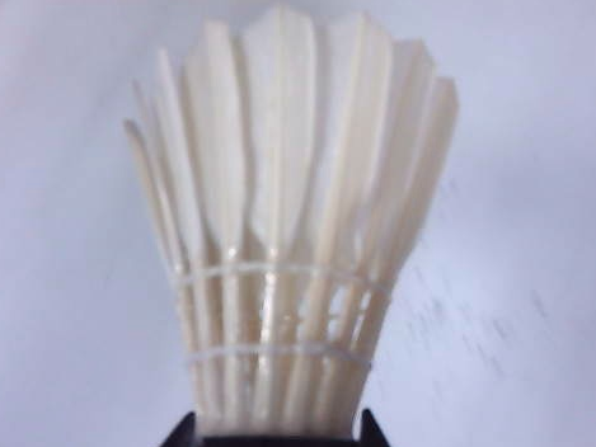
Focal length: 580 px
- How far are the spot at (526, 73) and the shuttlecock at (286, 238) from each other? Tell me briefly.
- About 18.4cm, straight-line.
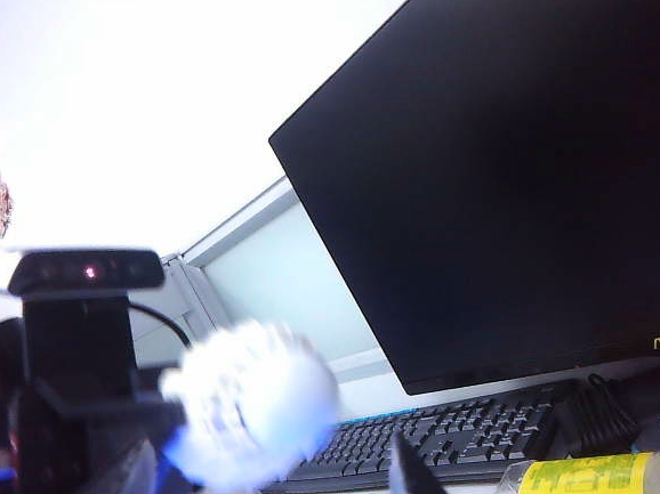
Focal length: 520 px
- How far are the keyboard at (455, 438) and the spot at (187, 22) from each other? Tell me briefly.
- About 70.4cm, straight-line.
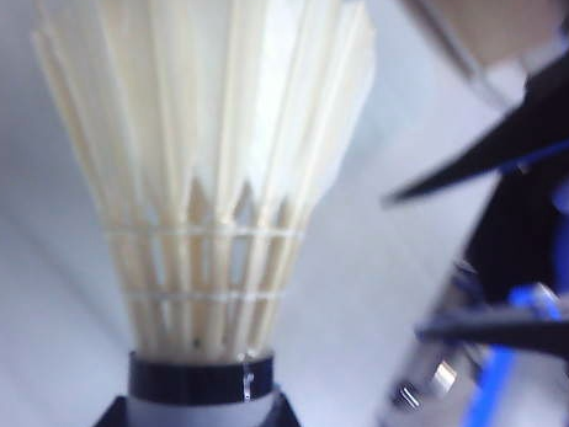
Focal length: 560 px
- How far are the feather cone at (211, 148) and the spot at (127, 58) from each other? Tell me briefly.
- About 1.9cm, straight-line.
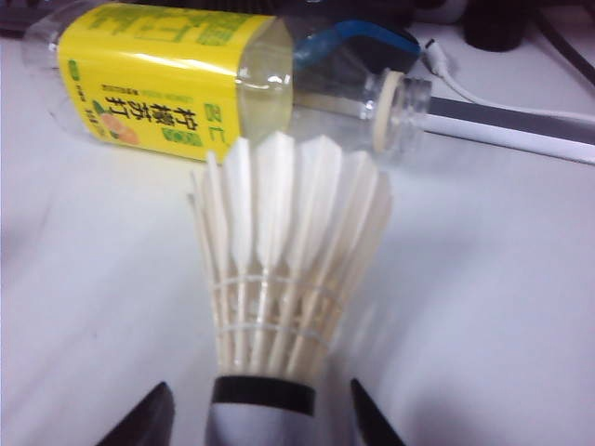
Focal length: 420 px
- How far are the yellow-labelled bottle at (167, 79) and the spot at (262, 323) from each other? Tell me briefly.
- About 11.4cm, straight-line.
